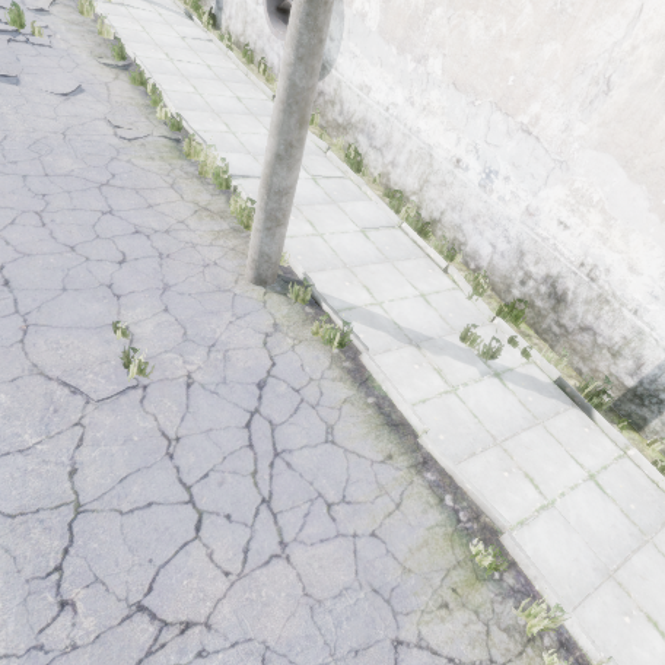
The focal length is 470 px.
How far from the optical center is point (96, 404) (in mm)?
5106

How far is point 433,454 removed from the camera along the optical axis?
18.9ft

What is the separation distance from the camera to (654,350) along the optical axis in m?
6.98

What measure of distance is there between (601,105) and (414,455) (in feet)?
19.2

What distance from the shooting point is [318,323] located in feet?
21.9

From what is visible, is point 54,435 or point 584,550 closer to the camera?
point 54,435

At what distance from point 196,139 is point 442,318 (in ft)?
21.1

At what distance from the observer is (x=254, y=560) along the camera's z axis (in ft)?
14.1

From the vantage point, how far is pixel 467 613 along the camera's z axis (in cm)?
442

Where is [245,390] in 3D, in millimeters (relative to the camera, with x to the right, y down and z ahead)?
(-1077, 745, 5803)

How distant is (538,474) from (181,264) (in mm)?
5965

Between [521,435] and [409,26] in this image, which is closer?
[521,435]

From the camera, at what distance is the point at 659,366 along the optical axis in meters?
6.93

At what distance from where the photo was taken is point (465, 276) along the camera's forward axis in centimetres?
918

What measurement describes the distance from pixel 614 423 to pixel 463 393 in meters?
2.70

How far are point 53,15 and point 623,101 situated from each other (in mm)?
13941

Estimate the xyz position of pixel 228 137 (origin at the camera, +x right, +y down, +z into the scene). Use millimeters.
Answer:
(-2295, -4235, 10960)

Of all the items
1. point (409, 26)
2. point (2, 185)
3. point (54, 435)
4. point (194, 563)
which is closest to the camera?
point (194, 563)

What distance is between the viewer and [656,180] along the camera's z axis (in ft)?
22.0

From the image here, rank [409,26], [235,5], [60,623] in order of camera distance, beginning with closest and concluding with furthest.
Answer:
[60,623] < [409,26] < [235,5]

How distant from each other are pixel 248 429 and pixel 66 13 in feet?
46.1

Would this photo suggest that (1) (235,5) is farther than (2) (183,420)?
Yes

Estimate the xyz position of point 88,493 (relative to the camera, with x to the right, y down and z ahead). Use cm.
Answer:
(-233, 155, 436)
